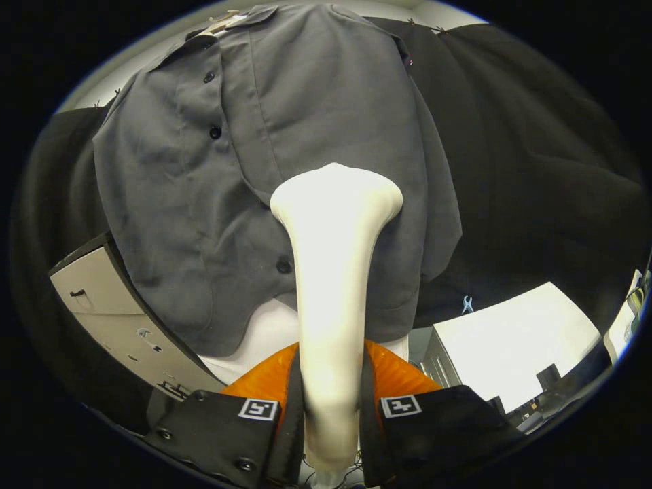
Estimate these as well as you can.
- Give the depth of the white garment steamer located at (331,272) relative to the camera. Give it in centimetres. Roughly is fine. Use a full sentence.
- From where the picture was taken, the white garment steamer located at (331,272) is about 13 centimetres away.
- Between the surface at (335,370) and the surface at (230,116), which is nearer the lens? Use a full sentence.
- Checking the surface at (230,116) against the surface at (335,370), the one with less depth is the surface at (335,370).
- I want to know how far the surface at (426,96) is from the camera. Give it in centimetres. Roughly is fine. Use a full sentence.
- The image puts the surface at (426,96) at a depth of 64 centimetres.
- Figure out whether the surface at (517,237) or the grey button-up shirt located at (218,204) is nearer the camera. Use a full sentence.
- The nearer to the camera, of the grey button-up shirt located at (218,204) and the surface at (517,237), is the grey button-up shirt located at (218,204).
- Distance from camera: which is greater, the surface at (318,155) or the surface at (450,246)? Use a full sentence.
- Between the surface at (318,155) and the surface at (450,246), the more distant from the lens is the surface at (450,246).
